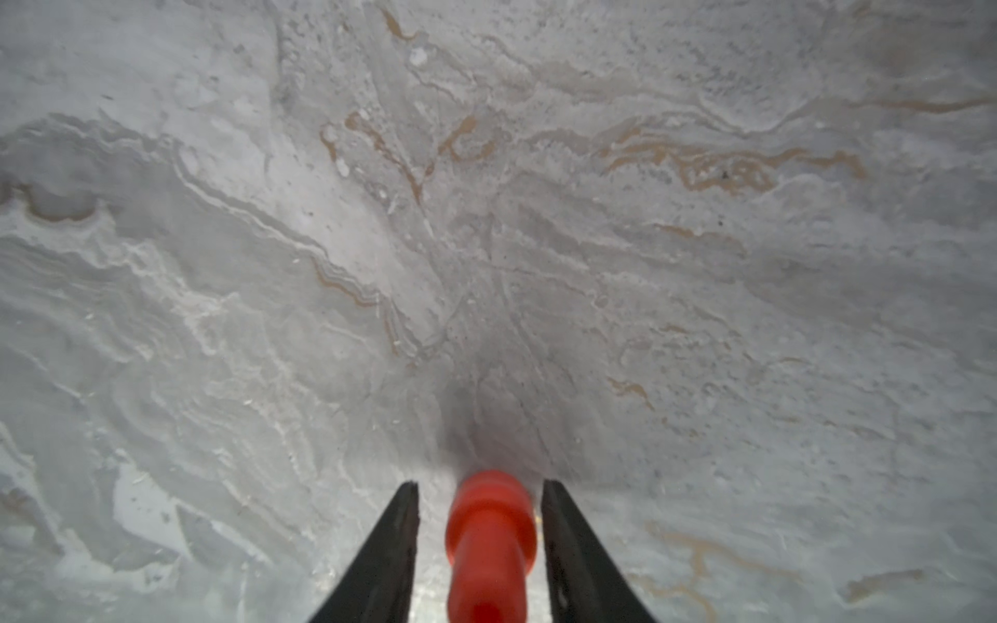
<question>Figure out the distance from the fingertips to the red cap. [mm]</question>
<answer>9</answer>
